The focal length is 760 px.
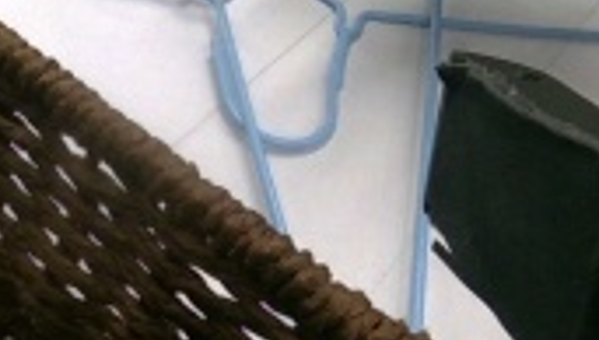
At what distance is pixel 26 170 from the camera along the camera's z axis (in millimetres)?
171

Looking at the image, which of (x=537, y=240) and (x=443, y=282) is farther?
(x=443, y=282)

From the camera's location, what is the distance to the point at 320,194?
0.298 meters

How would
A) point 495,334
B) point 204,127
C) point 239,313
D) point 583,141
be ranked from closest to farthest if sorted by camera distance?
point 583,141
point 239,313
point 495,334
point 204,127

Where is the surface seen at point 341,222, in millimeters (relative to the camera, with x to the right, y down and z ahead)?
(14, 20, 292)

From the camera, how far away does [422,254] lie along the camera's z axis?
0.292m

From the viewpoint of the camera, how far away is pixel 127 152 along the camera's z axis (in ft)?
0.472

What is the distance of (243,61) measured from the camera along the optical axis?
1.091 ft

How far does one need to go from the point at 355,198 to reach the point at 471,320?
0.060 meters

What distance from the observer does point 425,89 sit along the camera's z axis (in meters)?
0.351

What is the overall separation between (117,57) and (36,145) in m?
0.156

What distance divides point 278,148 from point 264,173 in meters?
0.016

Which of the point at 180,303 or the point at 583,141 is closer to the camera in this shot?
the point at 583,141

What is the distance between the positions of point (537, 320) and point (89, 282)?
11.0cm

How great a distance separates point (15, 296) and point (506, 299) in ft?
0.481

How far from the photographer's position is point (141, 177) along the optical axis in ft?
0.472

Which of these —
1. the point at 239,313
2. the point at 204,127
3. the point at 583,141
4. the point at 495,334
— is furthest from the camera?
the point at 204,127

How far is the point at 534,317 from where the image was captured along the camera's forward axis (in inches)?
3.85

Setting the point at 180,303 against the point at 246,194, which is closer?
the point at 180,303

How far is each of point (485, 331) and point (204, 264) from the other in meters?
0.161

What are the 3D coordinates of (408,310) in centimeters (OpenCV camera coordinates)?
(3.6, 4.9, 27.7)

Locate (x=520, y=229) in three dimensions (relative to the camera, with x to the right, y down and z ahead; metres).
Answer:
(0.026, 0.007, 0.100)

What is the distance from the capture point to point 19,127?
0.544 ft
